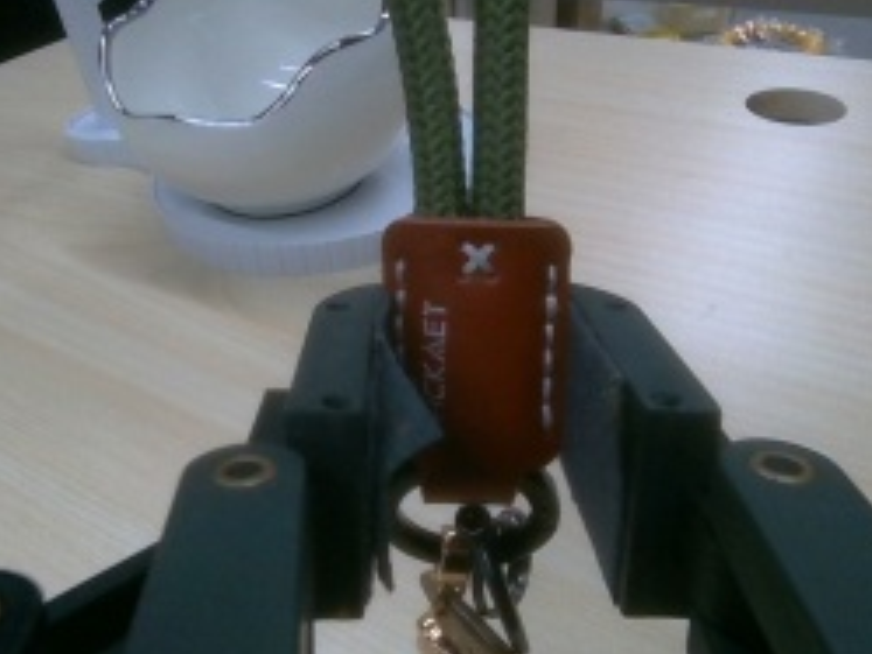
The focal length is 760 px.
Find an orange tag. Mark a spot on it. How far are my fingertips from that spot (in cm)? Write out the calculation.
Where the fingertips would meet: pixel (461, 341), depth ≈ 11.2 cm
Orange tag: pixel (471, 271), depth ≈ 8.6 cm
Ahead = object depth − fingertip depth = 8.6 − 11.2 = -2.6 cm
Right of the fingertips ≈ -0.1 cm
Down from the fingertips ≈ -0.9 cm
Total distance = √(ahead² + right² + down²) = √((-2.6)² + (-0.1)² + (-0.9)²) = 2.8 cm
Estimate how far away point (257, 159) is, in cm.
28.8
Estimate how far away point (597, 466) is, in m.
0.082
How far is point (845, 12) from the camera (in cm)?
143.9
